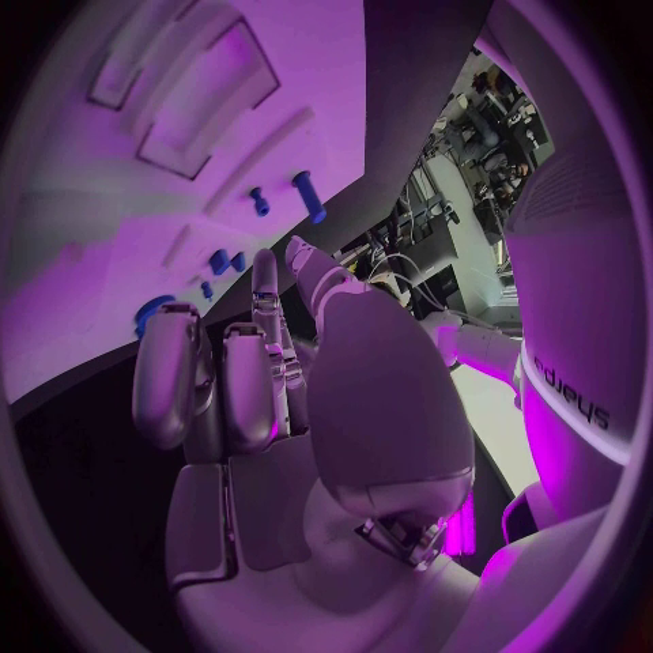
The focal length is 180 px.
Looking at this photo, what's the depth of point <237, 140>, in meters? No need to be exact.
It's roughly 0.09 meters from the lens.
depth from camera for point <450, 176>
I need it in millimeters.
2089 millimeters, roughly.
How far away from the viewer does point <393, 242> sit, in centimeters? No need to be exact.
It's 75 centimeters away.
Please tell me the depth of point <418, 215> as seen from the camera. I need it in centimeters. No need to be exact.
Close to 128 centimeters.
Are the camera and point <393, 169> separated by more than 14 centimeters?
yes
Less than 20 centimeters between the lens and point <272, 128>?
yes
